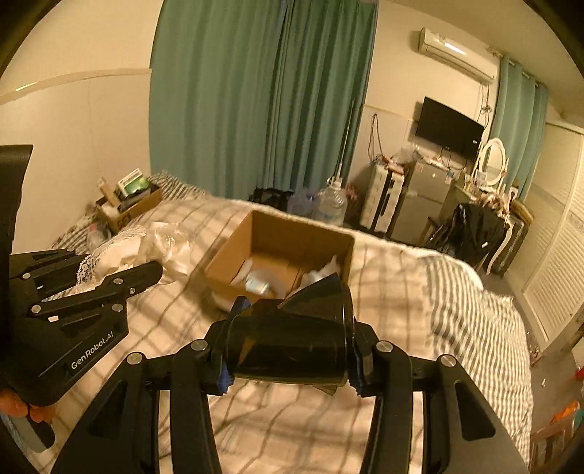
The spot at (309, 182) sits 2404 mm from the camera.
The box at pixel (237, 252) and the spot at (338, 380) differ in depth, and the closer of them is the spot at (338, 380).
The spot at (223, 259) is at a depth of 390 mm.
Of the two, the spot at (197, 361) and the spot at (477, 192), the farther is the spot at (477, 192).
The segment joining the spot at (183, 301) and the box at pixel (237, 252) has a length of 147 mm.
Between the spot at (183, 301) and the spot at (391, 144), the one closer to the camera is the spot at (183, 301).
distance from the spot at (391, 144) to the spot at (309, 182) is roughly 977 mm
